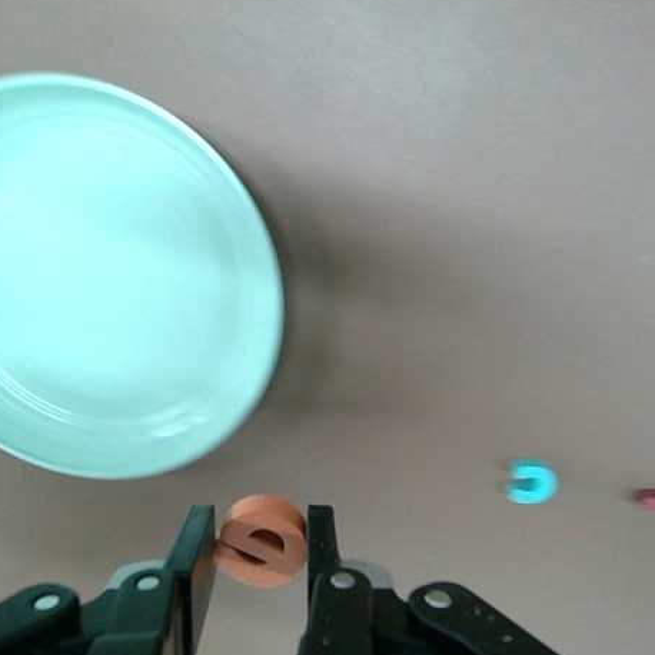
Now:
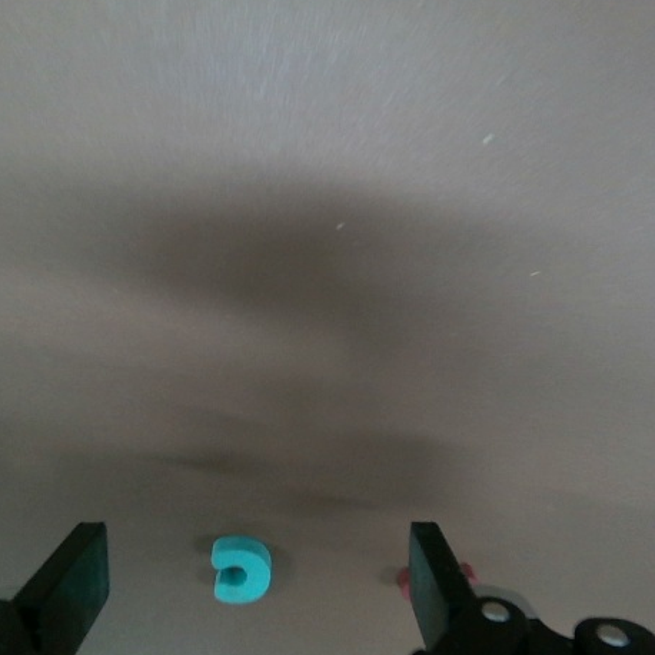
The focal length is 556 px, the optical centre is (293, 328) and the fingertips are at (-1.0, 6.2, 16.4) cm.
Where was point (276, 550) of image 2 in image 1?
[556, 470]
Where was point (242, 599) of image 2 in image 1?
[531, 501]
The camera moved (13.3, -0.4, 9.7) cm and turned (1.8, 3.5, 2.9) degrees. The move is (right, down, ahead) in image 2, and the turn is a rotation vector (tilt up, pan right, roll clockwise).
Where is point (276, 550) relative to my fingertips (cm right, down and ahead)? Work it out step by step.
In image 1: (556, 470)
Lens distortion: small
Corrected for the turn = (556, 470) rotated by (-1.8, -3.5, -2.9) degrees = (525, 472)
Parallax in x = 525 − 276 = 249 px
Pixels from centre = 525 − 293 = 232 px
Depth = (focal length × move right − pixels from centre × move ahead) ÷ parallax = (556 × 13.3 − 232 × 9.7) ÷ 249 = (7394.8 − 2250.4) ÷ 249 = 5144.4 ÷ 249 = 20.7 cm
Right of the camera = (x − centre x) × depth ÷ focal length = (276 − 293) × 20.7 ÷ 556 = -0.6 cm
Down from the camera = (y − centre y) × depth ÷ focal length = (550 − 328) × 20.7 ÷ 556 = 8.3 cm
Offset = (right, down, depth) − fingertips = (-0.6, 8.3, 20.7) − (-1.0, 6.2, 16.4) = (0.4, 2.1, 4.3) cm
Is that point where the fingertips would close? no
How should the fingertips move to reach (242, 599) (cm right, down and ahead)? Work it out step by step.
In image 1: (531, 501)
Lens distortion: small
Corrected for the turn = (531, 501) rotated by (-1.8, -3.5, -2.9) degrees = (503, 505)
Parallax in x = 503 − 242 = 261 px
Pixels from centre = 503 − 293 = 210 px
Depth = (focal length × move right − pixels from centre × move ahead) ÷ parallax = (556 × 13.3 − 210 × 9.7) ÷ 261 = (7394.8 − 2037) ÷ 261 = 5357.8 ÷ 261 = 20.5 cm
Right of the camera = (x − centre x) × depth ÷ focal length = (242 − 293) × 20.5 ÷ 556 = -1.9 cm
Down from the camera = (y − centre y) × depth ÷ focal length = (599 − 328) × 20.5 ÷ 556 = 10.0 cm
Offset = (right, down, depth) − fingertips = (-1.9, 10.0, 20.5) − (-1.0, 6.2, 16.4) = (-0.9, 3.8, 4.1) cm
Is that point where the fingertips would close? no
